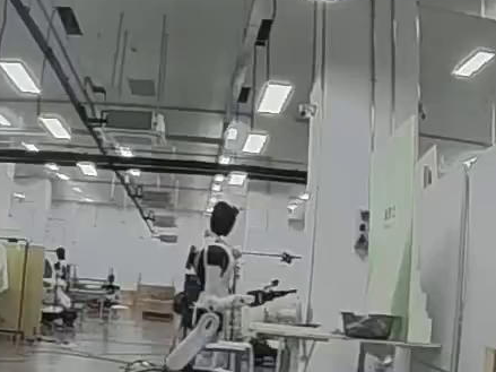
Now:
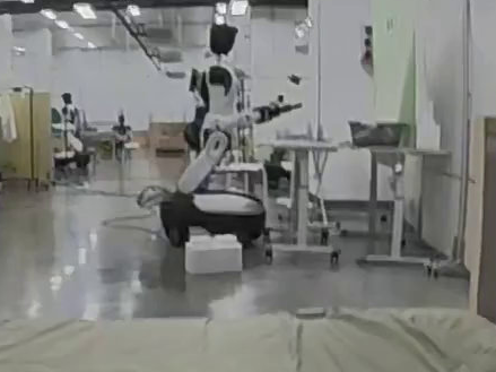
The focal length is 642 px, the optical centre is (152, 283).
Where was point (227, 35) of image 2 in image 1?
[228, 216]
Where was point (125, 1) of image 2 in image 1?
[128, 163]
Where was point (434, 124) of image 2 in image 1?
[426, 318]
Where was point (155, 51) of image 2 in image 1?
[150, 214]
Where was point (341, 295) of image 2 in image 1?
out of view
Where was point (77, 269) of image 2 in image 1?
out of view
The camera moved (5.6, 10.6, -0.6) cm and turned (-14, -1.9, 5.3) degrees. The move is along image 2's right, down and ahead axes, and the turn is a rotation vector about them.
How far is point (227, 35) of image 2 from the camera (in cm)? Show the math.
In image 1: (228, 216)
Lens distortion: too large to triangulate
Estimated depth ≈ 414.9 cm
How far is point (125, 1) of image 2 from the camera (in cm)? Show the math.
In image 1: (128, 163)
Lens distortion: too large to triangulate
Estimated depth ≈ 690.5 cm
